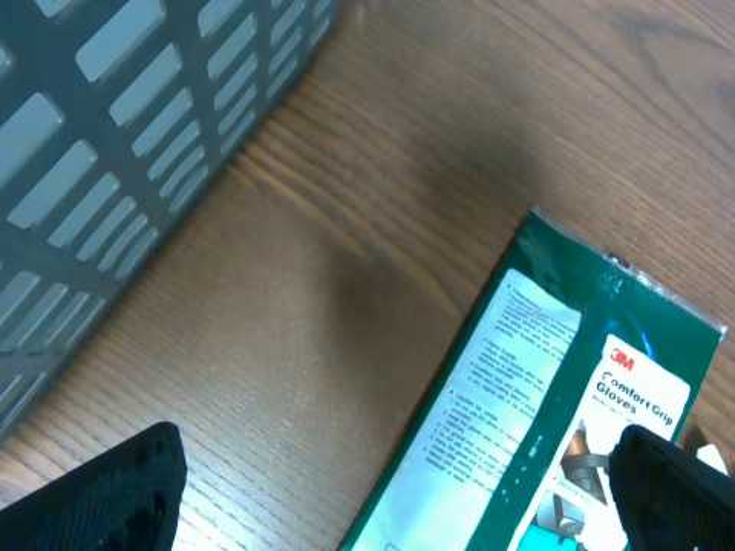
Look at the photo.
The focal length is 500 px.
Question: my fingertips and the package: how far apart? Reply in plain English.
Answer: Right now, the package is 0.214m from the gripper tips.

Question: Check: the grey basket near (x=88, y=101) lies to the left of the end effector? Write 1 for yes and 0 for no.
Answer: 1

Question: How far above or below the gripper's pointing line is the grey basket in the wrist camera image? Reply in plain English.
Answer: From the hand camera's perspective, the grey basket is offset from the gripper centerline by 0.058m up.

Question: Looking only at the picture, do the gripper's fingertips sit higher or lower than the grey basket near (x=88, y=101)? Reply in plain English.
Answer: In the picture, the gripper's fingertips appear lower than the grey basket near (x=88, y=101).

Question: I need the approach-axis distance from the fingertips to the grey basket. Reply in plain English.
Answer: Projected onto the approach axis, the distance from the fingertips to the grey basket comes to 0.054m.

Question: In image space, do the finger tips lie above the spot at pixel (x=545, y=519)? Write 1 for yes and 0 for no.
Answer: 1.

